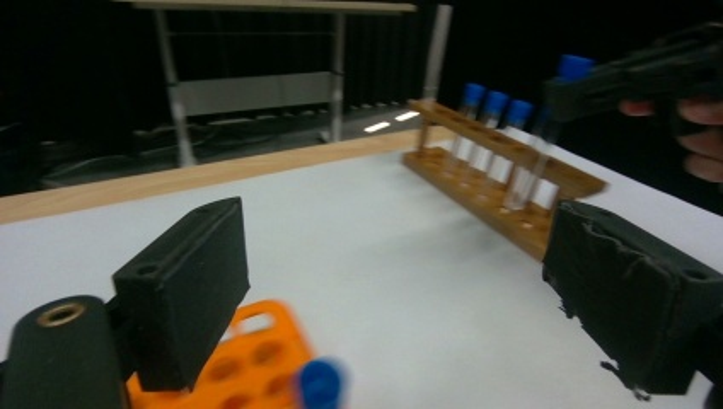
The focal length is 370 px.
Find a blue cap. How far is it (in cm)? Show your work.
Pixel: (319, 379)
Endpoints: (300, 384), (340, 384)
Apparent size = 340 - 300 = 40 px
Real size ~ 1.2 cm
Distance = focal length * real size / apparent size = 370 * 1.2 / 40 = 11.1 cm
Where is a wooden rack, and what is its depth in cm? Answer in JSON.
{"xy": [461, 181], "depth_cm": 45.2}
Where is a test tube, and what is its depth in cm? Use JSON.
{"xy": [473, 89], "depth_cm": 40.4}
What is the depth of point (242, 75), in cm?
198.0
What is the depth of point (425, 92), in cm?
279.9
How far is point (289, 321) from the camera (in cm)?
21.5
